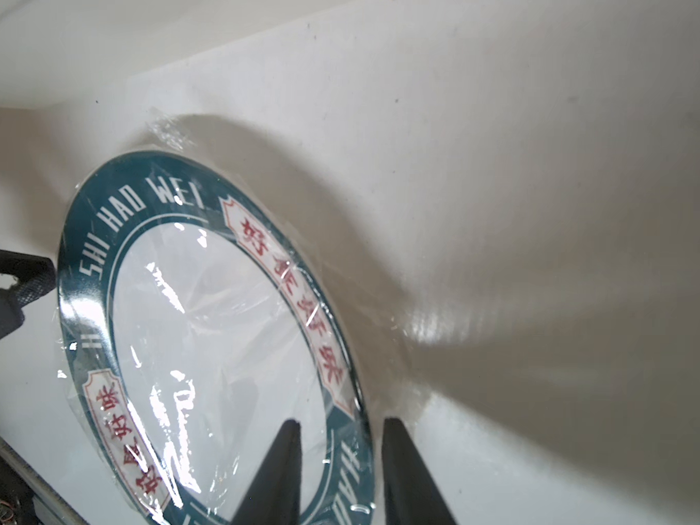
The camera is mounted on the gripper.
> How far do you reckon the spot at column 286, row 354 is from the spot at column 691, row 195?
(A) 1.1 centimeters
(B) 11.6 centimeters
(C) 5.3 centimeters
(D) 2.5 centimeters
B
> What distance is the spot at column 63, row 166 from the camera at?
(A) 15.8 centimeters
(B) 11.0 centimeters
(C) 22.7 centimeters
A
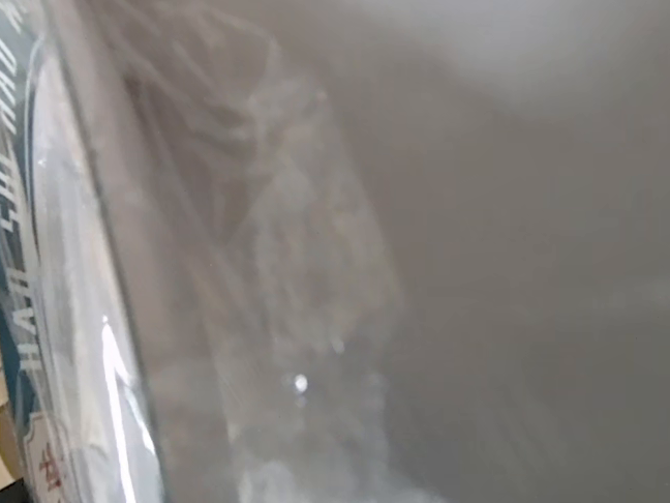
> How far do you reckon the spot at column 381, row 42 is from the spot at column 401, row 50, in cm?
0.2 centimeters
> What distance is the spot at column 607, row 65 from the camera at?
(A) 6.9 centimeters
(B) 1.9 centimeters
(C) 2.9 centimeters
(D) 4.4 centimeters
D
